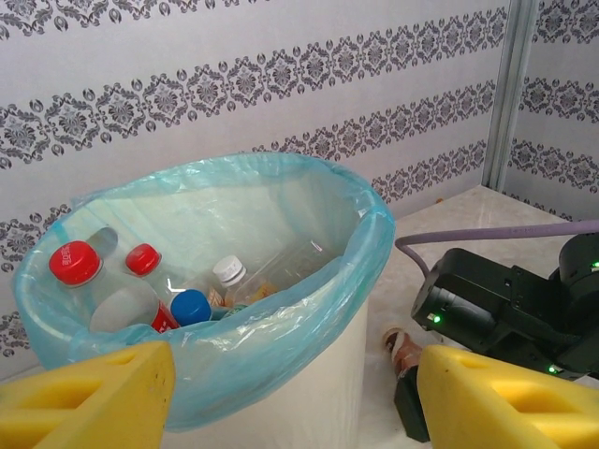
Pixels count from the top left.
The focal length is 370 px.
**I want to add a text label beside the blue cap located at column 190, row 308 on its side away from the gripper. Should it go to the right or left of the blue cap located at column 190, row 308?**
left

**If the camera pans left, does the blue cap located at column 190, row 308 leave the frame later or earlier than whatever is at the centre right now?**
later

